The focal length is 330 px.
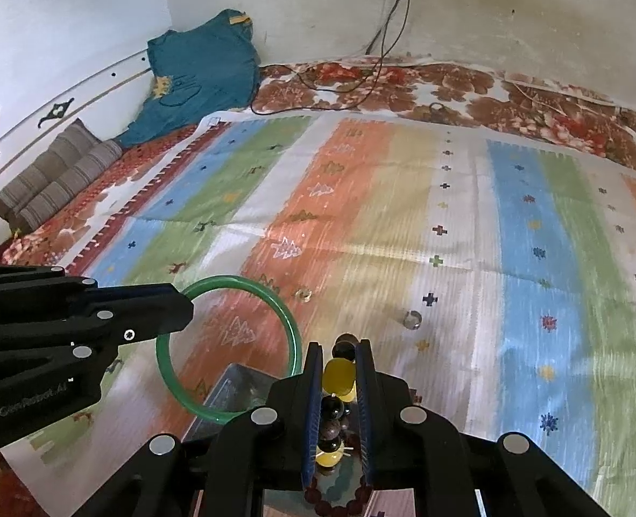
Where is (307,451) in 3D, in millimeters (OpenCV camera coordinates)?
(-3, 44, 67)

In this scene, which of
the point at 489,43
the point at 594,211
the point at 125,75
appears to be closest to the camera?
the point at 594,211

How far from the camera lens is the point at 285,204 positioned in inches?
19.83

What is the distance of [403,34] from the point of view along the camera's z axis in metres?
0.803

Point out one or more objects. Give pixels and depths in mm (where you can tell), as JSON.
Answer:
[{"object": "metal tray", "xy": [232, 386], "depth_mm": 253}, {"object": "bead bracelet", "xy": [337, 380]}]

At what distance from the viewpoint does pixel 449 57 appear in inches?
31.44

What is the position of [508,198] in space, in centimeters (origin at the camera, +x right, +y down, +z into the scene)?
(29.9, -9.9, 45.5)

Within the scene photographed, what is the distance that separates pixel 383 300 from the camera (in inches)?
14.02

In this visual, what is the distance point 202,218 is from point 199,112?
50.9cm

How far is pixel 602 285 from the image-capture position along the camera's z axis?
315 millimetres

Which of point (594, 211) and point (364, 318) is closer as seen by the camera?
point (364, 318)

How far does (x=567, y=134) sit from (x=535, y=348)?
0.630m

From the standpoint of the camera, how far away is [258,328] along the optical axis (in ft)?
1.151

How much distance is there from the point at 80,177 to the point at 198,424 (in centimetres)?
78.3

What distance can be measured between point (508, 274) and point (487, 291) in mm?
43

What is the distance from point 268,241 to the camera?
0.448 meters

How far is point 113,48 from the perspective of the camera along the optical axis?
826 mm

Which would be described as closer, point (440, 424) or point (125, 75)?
point (440, 424)
